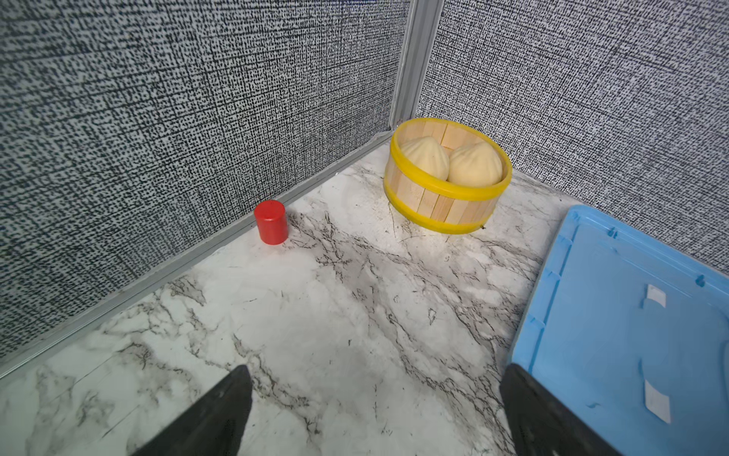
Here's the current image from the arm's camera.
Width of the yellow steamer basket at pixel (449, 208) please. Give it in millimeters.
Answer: 138 millimeters
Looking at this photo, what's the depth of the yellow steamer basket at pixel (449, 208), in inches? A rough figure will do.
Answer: 12 inches
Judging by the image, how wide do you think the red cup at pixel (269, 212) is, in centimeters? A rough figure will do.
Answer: 3 centimeters
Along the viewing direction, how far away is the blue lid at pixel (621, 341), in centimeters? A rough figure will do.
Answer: 26 centimeters
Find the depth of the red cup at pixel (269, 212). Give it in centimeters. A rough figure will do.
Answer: 26 centimeters
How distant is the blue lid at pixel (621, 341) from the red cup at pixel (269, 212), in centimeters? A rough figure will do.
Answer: 38 centimeters
